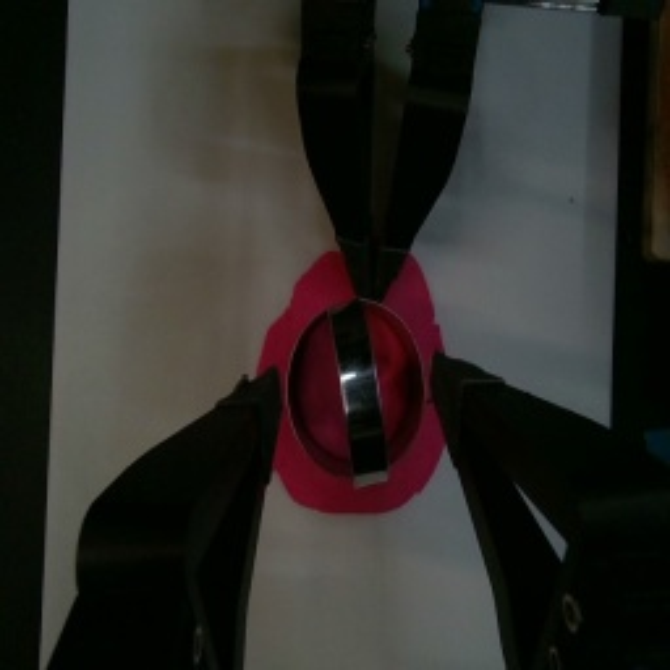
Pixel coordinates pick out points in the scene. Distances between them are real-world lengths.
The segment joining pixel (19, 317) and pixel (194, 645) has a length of eight inches.
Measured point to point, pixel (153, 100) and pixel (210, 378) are five inches apart.
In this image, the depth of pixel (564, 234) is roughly nine inches.
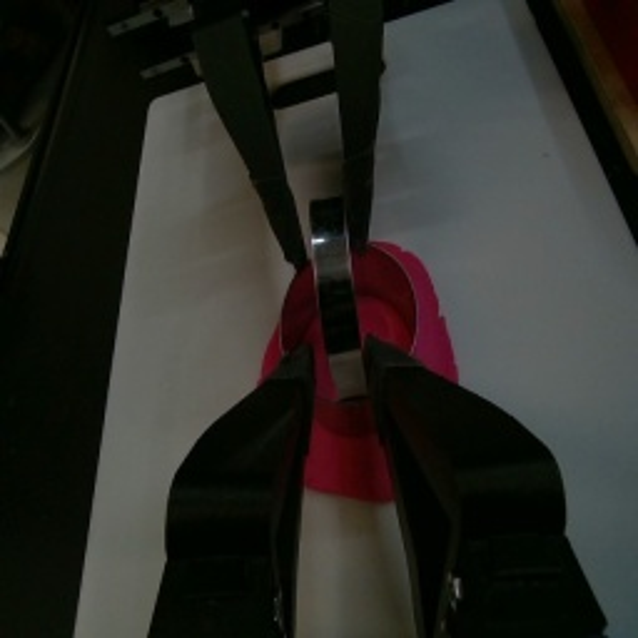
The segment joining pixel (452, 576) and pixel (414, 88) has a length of ten inches.
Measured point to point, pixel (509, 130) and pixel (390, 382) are seven inches apart.
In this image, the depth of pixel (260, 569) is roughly three inches.
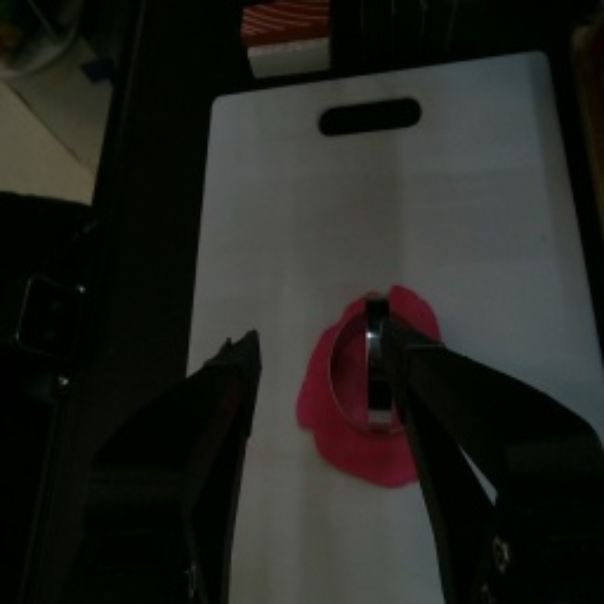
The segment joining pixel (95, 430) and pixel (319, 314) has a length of seven inches.
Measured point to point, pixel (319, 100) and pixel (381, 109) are two inches apart.
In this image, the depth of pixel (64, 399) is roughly twelve inches.
